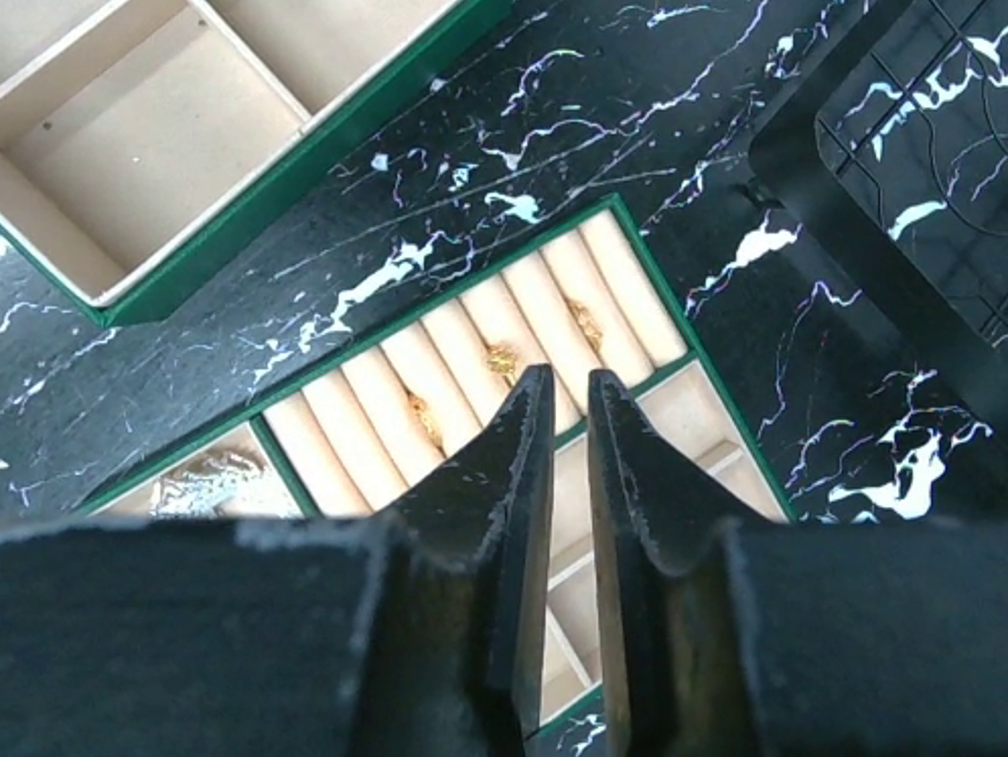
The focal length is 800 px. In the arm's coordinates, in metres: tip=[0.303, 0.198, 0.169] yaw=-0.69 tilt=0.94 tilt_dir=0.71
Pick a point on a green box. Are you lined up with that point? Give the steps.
Green box: at (672, 392)
Spot straight below the gripper: (485, 355)
Error right in the picture ~ 0.074 m
Error up in the picture ~ -0.017 m
Picture right, in the arm's axes = (cos(yaw), sin(yaw)) = (cos(-0.69), sin(-0.69)) = (0.771, -0.637)
Picture up, in the arm's axes = (-sin(yaw), cos(yaw)) = (0.637, 0.771)
Move = error right * picture right + error up * picture up = 0.074 * (0.771, -0.637) + (-0.017) * (0.637, 0.771) = (0.046, -0.060) m
Target = tip + move = (0.303, 0.198) + (0.046, -0.060) = (0.349, 0.138) m
Distance to move = sqrt(0.046**2 + (-0.060)**2) = 0.076 m
Lined up (within 0.02 m)? 0.076 >= 0.02, so no
